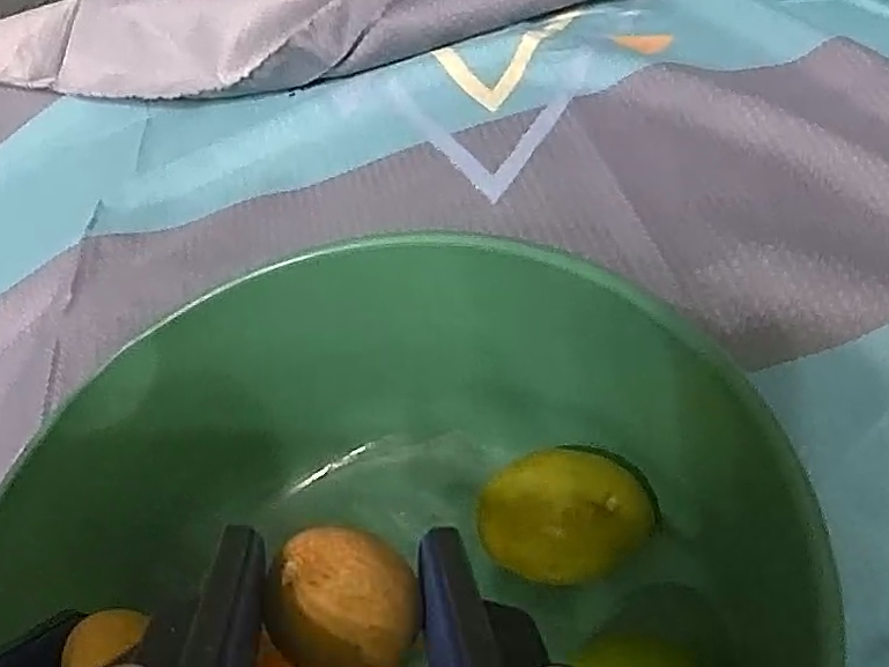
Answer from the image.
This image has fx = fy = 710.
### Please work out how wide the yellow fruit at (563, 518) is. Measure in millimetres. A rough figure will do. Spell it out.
Thirty-nine millimetres.

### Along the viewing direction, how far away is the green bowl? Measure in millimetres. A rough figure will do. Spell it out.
One hundred seventy-five millimetres.

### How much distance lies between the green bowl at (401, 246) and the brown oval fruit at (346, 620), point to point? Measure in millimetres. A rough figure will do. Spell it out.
Ninety-six millimetres.

